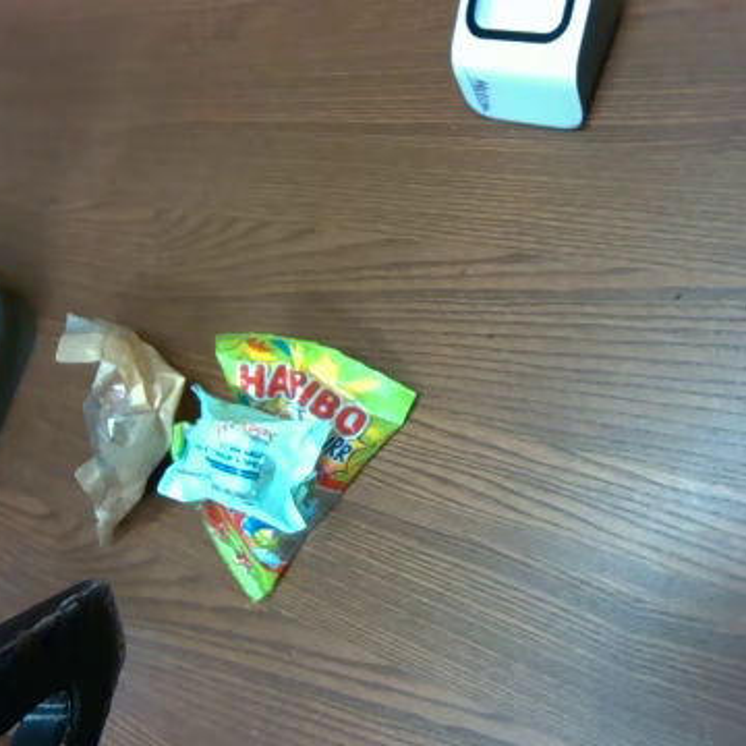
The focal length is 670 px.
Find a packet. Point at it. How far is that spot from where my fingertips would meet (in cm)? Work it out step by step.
Where the fingertips would meet: pixel (439, 616), depth ≈ 9.5 cm
Packet: pixel (247, 458), depth ≈ 42.5 cm
Forward = object depth - fingertip depth = 42.5 - 9.5 = 33.0 cm
Right of the fingertips ≈ -12.2 cm
Down from the fingertips ≈ 2.2 cm
Distance = sqrt(forward^2 + right^2 + down^2) = sqrt(33.0^2 + (-12.2)^2 + 2.2^2) = 35.3 cm
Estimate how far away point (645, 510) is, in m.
0.391
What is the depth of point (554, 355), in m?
0.434
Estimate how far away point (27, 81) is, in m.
0.760
